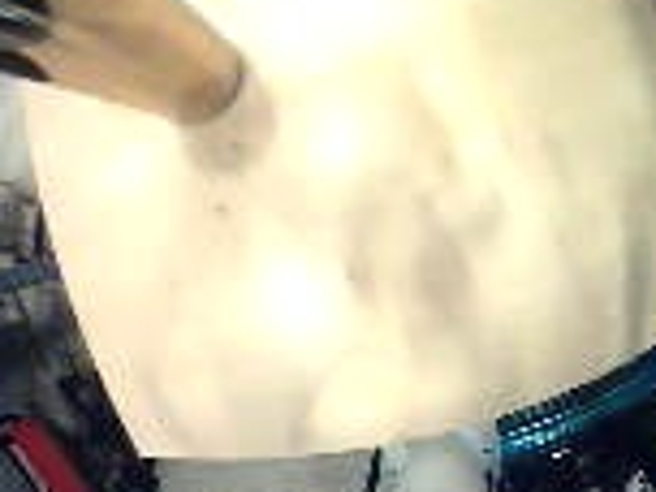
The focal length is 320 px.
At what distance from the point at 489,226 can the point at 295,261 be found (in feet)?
0.587

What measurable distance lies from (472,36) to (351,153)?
0.517 feet

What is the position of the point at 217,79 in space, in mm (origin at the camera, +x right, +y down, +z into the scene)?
(-91, -147, 250)

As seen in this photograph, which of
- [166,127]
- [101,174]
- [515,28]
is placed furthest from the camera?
[101,174]

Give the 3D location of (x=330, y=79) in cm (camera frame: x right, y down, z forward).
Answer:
(0.7, -15.3, 28.0)

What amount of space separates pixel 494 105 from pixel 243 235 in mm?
263

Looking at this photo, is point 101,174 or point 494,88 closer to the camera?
point 494,88

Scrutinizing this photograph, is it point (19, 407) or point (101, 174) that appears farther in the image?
point (19, 407)

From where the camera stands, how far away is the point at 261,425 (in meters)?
0.345

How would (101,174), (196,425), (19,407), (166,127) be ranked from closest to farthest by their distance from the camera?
(166,127), (101,174), (196,425), (19,407)

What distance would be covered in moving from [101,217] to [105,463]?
1.506 metres

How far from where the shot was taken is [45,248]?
50.44 inches

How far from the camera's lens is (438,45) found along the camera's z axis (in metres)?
0.260

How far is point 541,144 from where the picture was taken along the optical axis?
10.17 inches

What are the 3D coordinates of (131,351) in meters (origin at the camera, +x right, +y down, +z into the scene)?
(-0.254, 0.146, 0.364)

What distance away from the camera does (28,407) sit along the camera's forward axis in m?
1.302

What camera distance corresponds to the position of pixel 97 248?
35.1 centimetres

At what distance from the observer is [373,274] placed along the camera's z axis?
0.299 metres

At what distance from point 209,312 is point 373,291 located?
0.580 ft

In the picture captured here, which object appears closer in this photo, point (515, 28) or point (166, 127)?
point (515, 28)

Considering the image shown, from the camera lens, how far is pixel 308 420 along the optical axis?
1.093 feet

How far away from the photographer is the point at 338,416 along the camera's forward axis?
1.069 ft

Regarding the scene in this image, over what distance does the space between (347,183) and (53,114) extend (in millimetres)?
433
